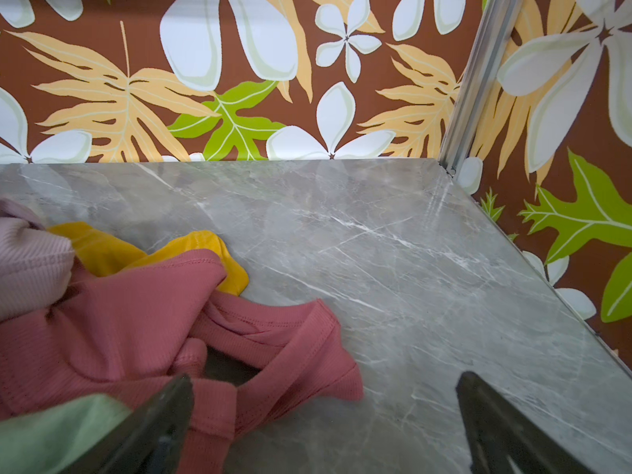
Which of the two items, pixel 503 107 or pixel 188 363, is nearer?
pixel 188 363

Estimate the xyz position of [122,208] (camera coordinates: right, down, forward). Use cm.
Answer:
(-24.1, -3.3, 33.9)

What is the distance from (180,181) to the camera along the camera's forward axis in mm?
390

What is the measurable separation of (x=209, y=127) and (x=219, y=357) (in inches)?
14.43

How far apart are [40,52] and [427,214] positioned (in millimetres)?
558

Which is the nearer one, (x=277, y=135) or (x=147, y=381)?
(x=147, y=381)

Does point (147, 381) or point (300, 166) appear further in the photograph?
point (300, 166)

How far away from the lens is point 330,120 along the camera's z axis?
17.72 inches

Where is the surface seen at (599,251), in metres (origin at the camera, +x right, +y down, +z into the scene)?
(0.295, 0.013, 0.267)

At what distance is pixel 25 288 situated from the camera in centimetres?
12.8

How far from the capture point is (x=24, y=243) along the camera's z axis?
134 mm

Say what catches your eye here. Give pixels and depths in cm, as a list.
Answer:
- dusty-rose garment (129, 340): 13.3 cm

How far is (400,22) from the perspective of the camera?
37.5 cm

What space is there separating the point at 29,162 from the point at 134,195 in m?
0.264

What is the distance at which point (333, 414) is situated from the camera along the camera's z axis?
0.176 m

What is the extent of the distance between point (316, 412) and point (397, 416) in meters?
0.054

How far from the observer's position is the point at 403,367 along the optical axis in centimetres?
19.9

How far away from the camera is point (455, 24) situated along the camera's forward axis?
0.381m
